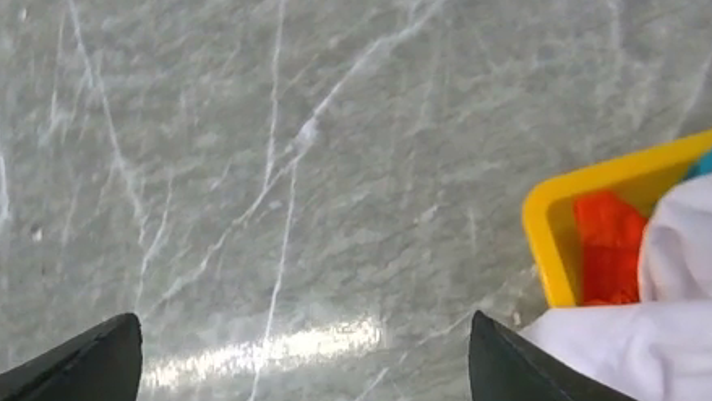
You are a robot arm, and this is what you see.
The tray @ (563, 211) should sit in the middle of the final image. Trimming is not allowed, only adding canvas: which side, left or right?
right
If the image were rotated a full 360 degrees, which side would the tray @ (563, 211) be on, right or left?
right
